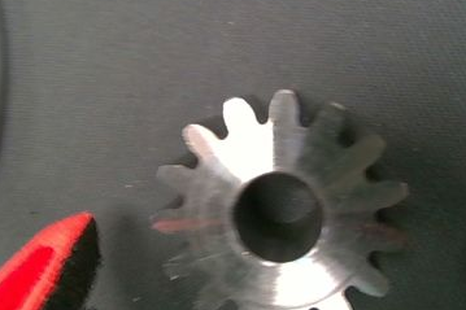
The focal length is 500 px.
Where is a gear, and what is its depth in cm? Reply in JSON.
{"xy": [274, 218], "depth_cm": 9.9}
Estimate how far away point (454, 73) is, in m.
0.100
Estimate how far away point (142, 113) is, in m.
0.108
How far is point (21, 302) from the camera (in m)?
0.073
